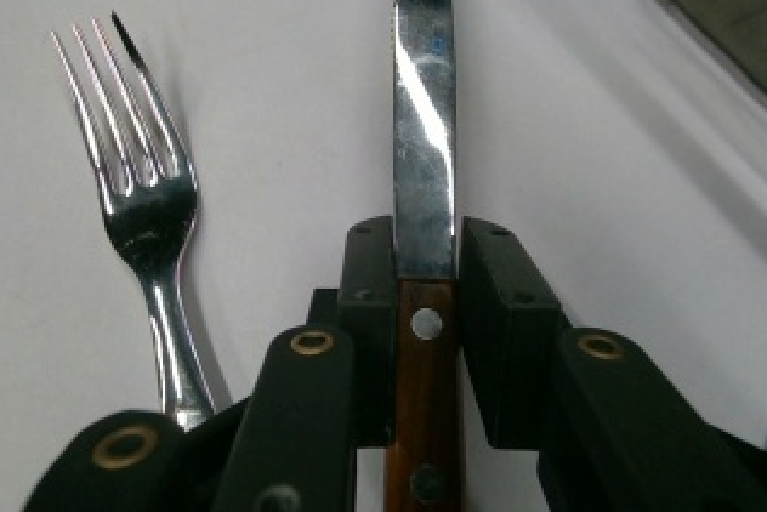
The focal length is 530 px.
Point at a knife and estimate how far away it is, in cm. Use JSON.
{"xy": [421, 457], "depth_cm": 8.2}
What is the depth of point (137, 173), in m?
0.136
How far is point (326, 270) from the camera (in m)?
0.124
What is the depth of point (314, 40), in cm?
15.0
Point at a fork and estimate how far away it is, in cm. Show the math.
Position in the image: (144, 175)
Endpoints: (107, 233), (198, 207)
Apparent span = √((198 - 107)² + (233 - 207)²) = 95 px
Physical span ≈ 2.3 cm
Depth = focal length × physical span / apparent span = 530 × 2.3 / 95 = 12.8 cm
